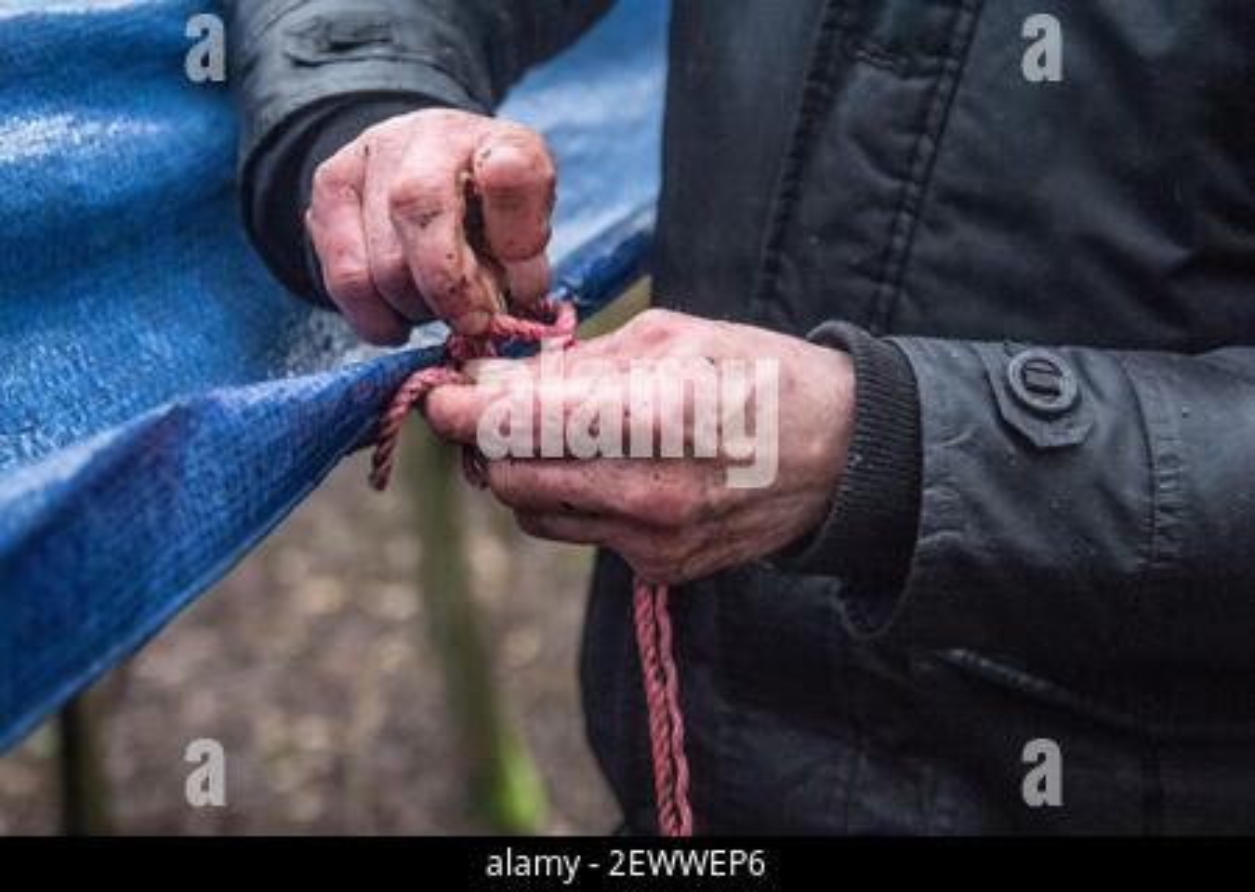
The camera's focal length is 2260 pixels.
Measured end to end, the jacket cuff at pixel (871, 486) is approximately 0.120 meters.
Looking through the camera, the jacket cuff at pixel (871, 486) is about 0.922 meters away.
